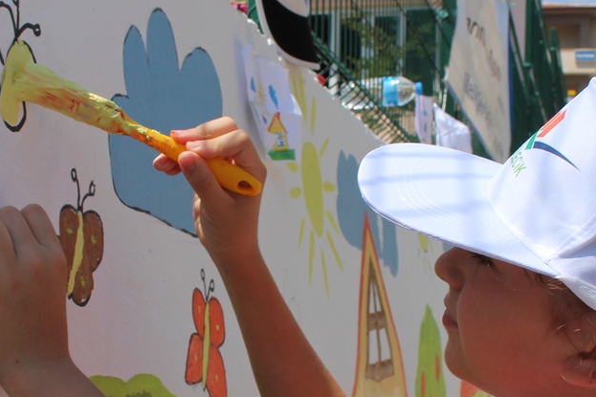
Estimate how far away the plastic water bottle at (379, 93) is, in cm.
392.6
